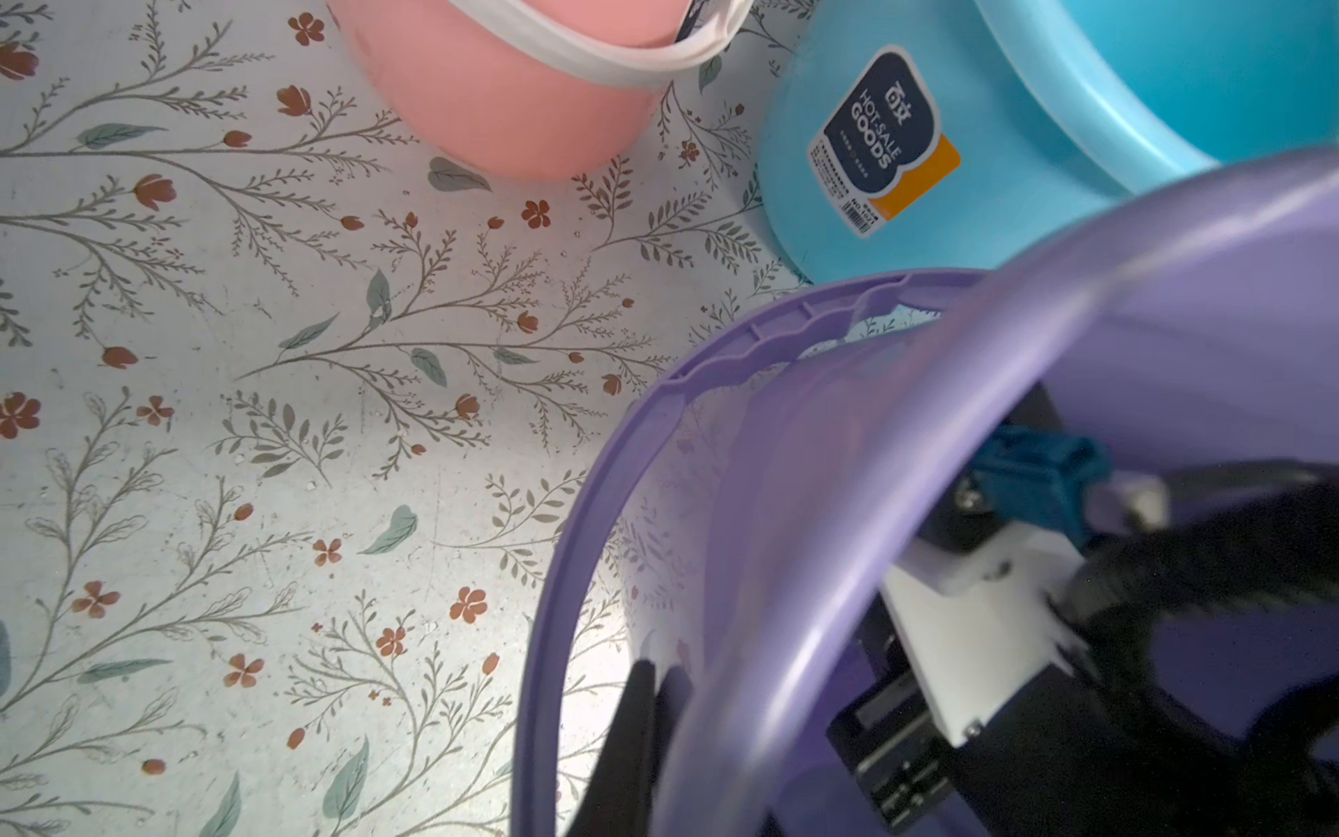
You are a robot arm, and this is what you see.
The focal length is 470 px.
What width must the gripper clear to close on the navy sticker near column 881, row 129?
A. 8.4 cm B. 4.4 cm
B. 4.4 cm
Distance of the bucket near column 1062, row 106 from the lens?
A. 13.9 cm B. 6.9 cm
A. 13.9 cm
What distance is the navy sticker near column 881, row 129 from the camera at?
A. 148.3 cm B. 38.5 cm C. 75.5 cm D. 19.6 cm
D. 19.6 cm
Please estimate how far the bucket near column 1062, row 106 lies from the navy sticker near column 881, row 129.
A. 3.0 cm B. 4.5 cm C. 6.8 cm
C. 6.8 cm
